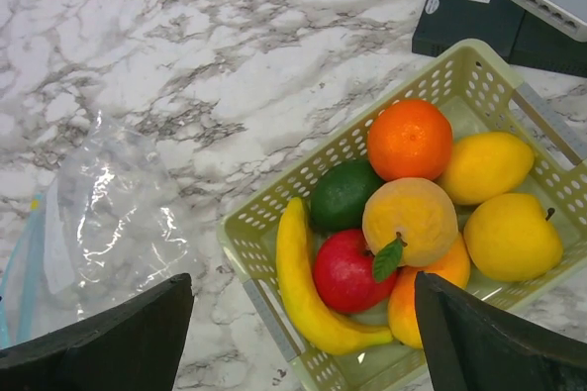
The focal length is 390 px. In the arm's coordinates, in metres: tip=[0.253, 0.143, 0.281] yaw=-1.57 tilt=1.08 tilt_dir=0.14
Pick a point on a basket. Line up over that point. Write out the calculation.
Basket: at (469, 82)
Where the gripper would land: (374, 298)
Offset right in the picture ≈ 0.099 m
Offset up in the picture ≈ 0.205 m
Picture right, in the arm's axes = (cos(yaw), sin(yaw)) = (cos(-1.57), sin(-1.57)) = (0.001, -1.000)
Picture up, in the arm's axes = (-sin(yaw), cos(yaw)) = (1.000, 0.001)
Move = offset right * picture right + offset up * picture up = 0.099 * (0.001, -1.000) + 0.205 * (1.000, 0.001) = (0.205, -0.099) m
New position = tip + move = (0.253, 0.143) + (0.205, -0.099) = (0.458, 0.044) m
Distance to move = sqrt(0.205^2 + (-0.099)^2) = 0.228 m
Lined up before the move (within 0.02 m)? 0.228 >= 0.02, so no
